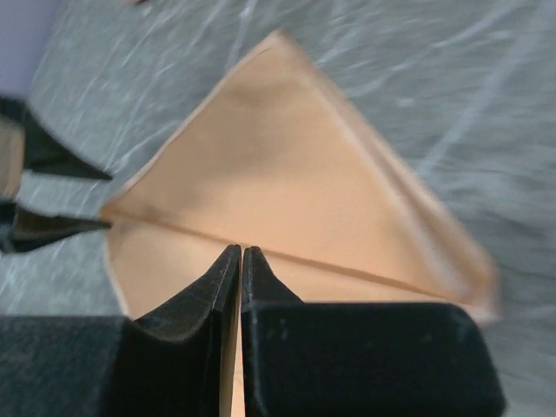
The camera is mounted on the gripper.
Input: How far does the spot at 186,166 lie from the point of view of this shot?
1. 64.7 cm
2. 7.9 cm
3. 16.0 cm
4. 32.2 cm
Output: 4
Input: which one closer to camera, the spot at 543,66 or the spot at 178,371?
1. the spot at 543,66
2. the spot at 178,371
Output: 2
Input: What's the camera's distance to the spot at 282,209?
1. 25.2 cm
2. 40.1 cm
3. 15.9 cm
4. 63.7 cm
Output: 1
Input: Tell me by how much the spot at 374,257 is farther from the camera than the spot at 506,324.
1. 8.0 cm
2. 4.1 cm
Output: 2
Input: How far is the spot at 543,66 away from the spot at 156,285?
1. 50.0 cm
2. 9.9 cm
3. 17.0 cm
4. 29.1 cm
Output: 4
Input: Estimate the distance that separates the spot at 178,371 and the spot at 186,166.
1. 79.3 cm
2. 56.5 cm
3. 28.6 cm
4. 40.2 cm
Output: 3
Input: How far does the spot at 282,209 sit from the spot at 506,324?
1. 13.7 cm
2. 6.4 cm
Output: 1
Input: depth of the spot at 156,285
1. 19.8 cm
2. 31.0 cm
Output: 2
